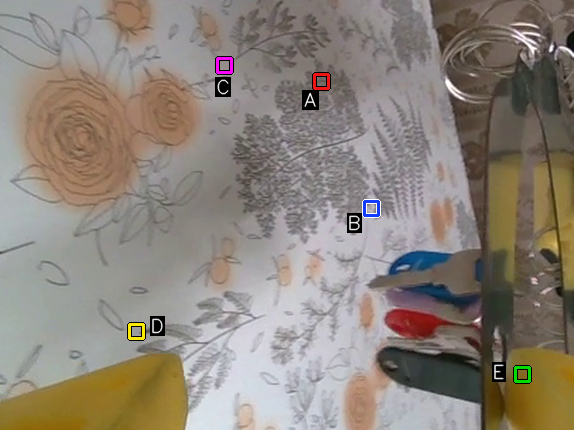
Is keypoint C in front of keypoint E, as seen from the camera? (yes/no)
no

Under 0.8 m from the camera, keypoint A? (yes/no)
yes

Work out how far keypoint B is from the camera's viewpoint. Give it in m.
0.368

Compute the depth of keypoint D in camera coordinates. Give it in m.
0.192

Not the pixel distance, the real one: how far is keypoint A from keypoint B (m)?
0.093

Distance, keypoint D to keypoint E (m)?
0.139

